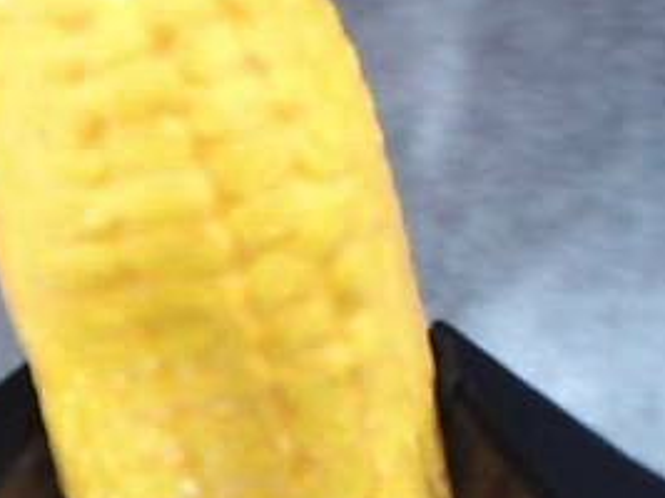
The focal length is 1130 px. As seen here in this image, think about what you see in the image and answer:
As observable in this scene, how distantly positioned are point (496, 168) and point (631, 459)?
0.159 feet

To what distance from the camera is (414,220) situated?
0.141 m

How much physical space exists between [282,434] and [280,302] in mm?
12

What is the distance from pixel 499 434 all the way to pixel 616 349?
0.154ft

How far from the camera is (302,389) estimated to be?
99mm

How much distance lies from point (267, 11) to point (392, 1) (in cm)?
3.8

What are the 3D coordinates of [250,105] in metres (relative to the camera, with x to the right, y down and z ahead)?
(-0.007, -0.012, 0.093)

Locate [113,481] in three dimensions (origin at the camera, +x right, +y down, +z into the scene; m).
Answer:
(-0.019, 0.021, 0.102)

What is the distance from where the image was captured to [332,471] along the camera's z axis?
0.333ft

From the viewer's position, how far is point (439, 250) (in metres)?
0.143

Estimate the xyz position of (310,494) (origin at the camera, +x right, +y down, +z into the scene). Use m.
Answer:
(-0.002, 0.021, 0.102)

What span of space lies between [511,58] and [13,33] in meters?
0.065

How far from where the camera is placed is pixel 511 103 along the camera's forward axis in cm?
13.7

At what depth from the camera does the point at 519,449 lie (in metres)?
0.108

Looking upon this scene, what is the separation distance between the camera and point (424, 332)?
113mm

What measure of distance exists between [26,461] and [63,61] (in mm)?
40

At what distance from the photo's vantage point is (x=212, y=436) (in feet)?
0.326

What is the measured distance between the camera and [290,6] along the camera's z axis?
0.318ft
